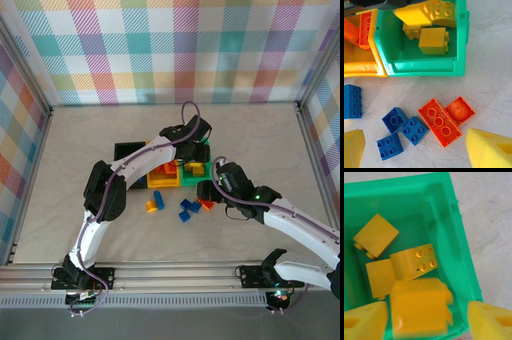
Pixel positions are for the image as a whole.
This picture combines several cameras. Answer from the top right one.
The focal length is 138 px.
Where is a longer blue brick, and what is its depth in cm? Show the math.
Location: (351, 101)
Edges: (351, 84), (352, 118)
Span in pixels = √((352 − 351)² + (118 − 84)²) = 34 px
Actual span ≈ 6.3 cm
Depth = focal length × actual span / span in pixels = 138 × 6.3 / 34 = 25.6 cm
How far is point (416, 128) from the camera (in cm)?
20.7
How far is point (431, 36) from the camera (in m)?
0.211
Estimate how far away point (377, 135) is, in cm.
25.0
